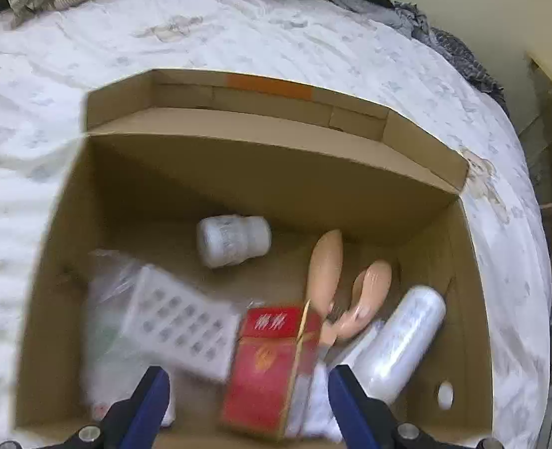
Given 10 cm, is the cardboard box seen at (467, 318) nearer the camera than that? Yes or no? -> no
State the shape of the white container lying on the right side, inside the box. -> Cylindrical with rounded edges
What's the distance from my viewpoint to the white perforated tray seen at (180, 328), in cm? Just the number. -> 18.0
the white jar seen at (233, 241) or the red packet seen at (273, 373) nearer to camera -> red packet
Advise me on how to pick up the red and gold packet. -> Grip it gently by its narrow sides so the thin packaging doesn't get crushed.
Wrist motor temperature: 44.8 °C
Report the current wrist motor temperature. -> 44.8 °C
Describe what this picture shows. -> An open container on a patterned white cloth holds an assortment of small items, with parts of a gripper visible at the bottom edge.
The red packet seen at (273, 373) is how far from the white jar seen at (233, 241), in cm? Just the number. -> 10.0
